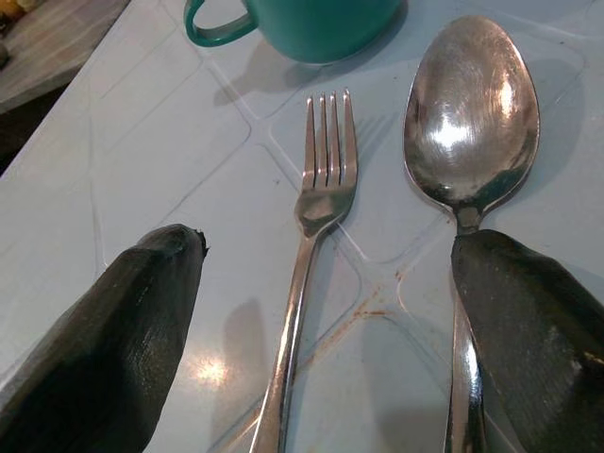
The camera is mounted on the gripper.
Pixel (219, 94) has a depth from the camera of 225 mm.
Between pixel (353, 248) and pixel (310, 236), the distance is 16 mm.
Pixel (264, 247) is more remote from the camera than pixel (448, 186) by 28 mm.
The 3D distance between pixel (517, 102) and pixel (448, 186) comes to 30 mm.
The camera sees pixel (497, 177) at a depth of 110 mm.
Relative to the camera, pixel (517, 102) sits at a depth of 109 mm.
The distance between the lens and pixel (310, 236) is 135 mm.
